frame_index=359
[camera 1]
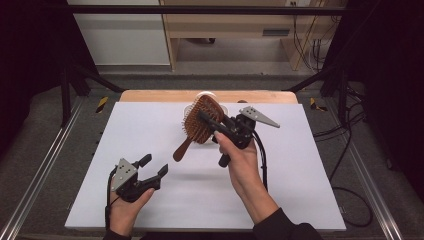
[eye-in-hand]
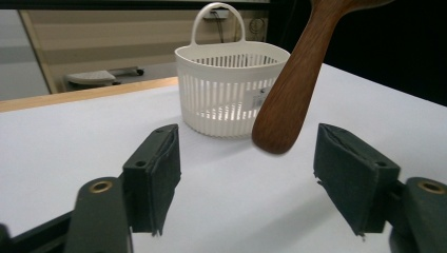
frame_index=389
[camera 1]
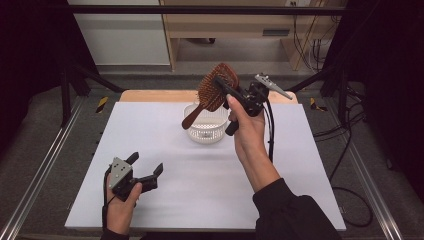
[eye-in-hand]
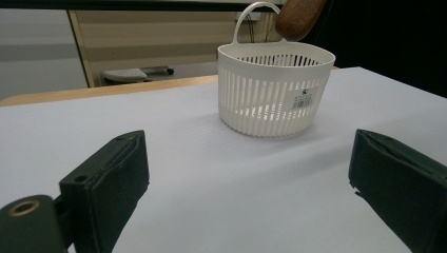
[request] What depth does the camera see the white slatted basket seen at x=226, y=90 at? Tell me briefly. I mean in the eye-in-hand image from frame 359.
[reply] Looks like 10.6 in.
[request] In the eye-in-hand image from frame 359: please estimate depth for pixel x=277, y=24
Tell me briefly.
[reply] Depth: 59.5 in.
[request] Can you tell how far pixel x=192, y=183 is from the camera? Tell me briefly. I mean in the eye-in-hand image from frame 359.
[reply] Depth: 9.4 in.
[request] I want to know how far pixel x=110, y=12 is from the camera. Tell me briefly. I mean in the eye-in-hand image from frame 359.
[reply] Roughly 46.9 in.
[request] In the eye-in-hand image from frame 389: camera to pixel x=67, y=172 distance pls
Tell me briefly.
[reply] 9.3 in, roughly.
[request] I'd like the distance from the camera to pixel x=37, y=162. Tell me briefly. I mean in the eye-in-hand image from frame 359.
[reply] About 10.0 in.
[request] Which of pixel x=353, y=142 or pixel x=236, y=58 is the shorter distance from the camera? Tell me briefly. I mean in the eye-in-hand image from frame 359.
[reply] Pixel x=353, y=142 is the nearer one.
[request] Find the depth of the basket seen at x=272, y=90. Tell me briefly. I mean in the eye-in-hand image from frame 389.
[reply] Depth: 10.5 in.
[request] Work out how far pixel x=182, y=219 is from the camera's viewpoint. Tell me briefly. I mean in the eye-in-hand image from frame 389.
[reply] 7.8 in from the camera.
